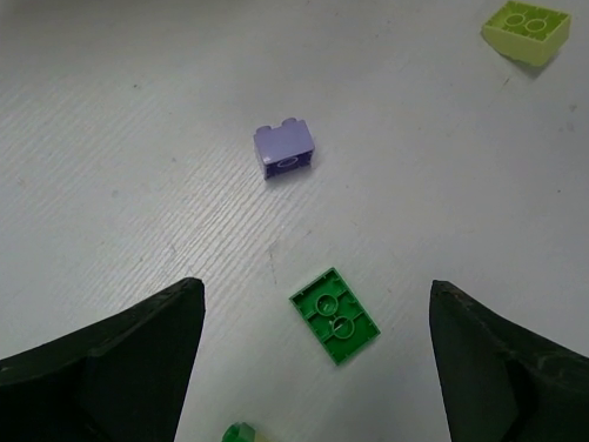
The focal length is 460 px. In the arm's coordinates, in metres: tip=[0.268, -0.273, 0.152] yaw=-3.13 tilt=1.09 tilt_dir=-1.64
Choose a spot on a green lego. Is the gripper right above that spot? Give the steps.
Green lego: pixel (330, 309)
Going straight down, the gripper lands at: (293, 308)
Error right in the image: about 0.022 m
Error up in the image: about 0.000 m
Image right, in the arm's axes = (cos(yaw), sin(yaw)) = (cos(-3.13), sin(-3.13)) = (-1.000, -0.012)
Image up, in the arm's axes = (-sin(yaw), cos(yaw)) = (0.012, -1.000)
Move = error right * image right + error up * image up = 0.022 * (-1.000, -0.012) + 0.000 * (0.012, -1.000) = (-0.022, 0.000) m
New position = tip + move = (0.268, -0.273) + (-0.022, 0.000) = (0.246, -0.273) m
Distance to move = sqrt((-0.022)^2 + 0.000^2) = 0.022 m
Lined up (within 0.02 m)? 0.022 >= 0.02, so no
